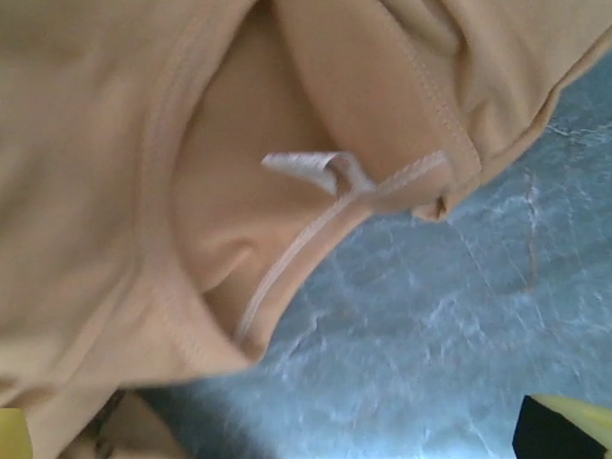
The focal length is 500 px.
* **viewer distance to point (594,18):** 151 millimetres.
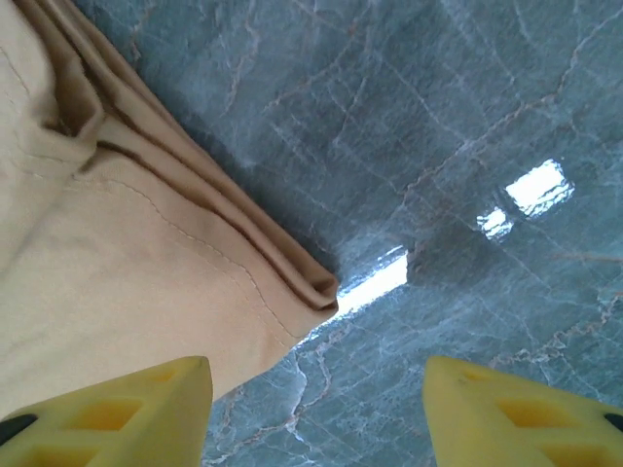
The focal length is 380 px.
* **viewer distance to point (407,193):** 101 millimetres.
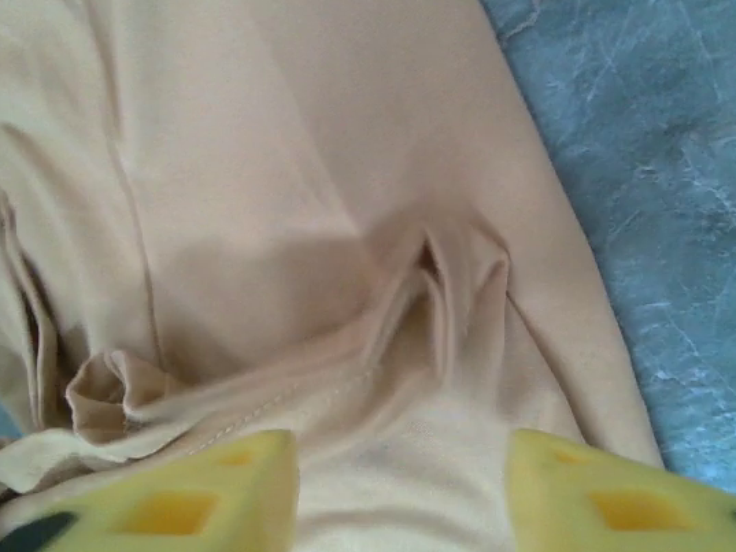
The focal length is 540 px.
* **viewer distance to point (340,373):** 134 millimetres.
